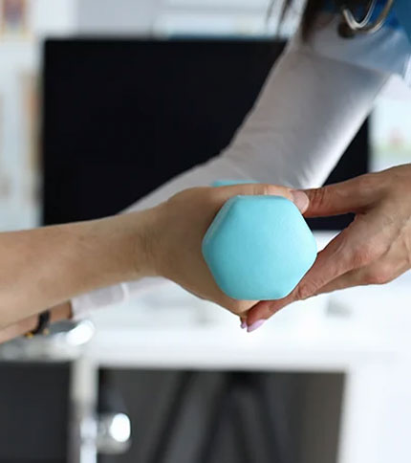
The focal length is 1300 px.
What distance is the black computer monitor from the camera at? 7.0 feet
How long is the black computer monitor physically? 1.7 feet
